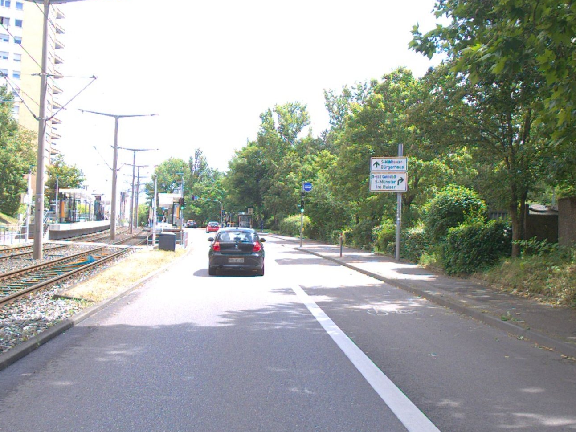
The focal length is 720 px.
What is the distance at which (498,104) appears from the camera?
13.8 metres

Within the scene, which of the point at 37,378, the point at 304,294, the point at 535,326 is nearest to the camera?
the point at 37,378

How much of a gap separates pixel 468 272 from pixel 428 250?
742cm

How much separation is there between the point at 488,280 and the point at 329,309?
6.71m

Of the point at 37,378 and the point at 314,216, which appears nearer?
the point at 37,378

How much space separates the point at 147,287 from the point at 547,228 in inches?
424

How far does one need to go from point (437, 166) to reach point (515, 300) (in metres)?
15.8

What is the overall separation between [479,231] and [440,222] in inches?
115

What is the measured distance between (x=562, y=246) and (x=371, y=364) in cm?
971

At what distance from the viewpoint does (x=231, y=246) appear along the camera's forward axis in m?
20.9

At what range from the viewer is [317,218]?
63670 mm

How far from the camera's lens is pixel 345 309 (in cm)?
1346

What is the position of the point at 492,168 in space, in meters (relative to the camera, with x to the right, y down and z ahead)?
(5.24, -1.17, 18.78)

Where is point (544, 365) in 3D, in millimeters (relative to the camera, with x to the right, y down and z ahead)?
(2915, 1622, 8326)

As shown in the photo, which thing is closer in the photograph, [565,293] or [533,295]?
[565,293]

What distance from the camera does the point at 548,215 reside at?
19.8 m

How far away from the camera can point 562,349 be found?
369 inches

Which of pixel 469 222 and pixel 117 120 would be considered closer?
pixel 469 222

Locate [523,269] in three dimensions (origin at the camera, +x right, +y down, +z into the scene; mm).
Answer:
(5347, 1161, 16633)

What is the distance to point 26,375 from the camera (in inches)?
280

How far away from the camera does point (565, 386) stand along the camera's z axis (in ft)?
23.7

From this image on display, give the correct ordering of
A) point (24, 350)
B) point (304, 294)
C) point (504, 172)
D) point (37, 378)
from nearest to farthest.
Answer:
point (37, 378) → point (24, 350) → point (304, 294) → point (504, 172)

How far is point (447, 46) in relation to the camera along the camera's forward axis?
35.9 feet
